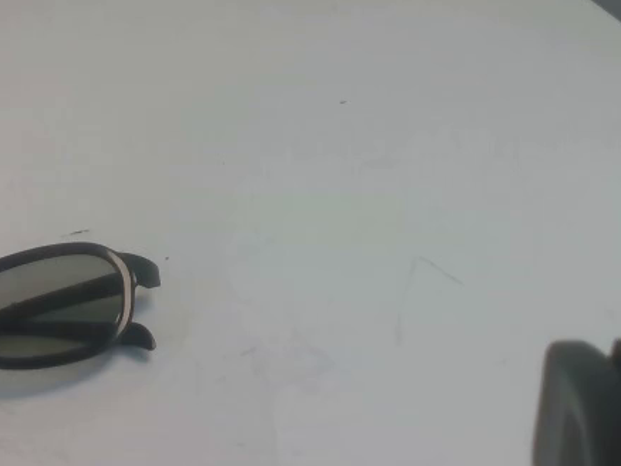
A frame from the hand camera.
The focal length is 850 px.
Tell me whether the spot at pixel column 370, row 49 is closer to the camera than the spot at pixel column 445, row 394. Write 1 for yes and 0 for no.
0

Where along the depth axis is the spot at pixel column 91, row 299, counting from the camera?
Around 0.305 m.

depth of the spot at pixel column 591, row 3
Around 0.470 m.

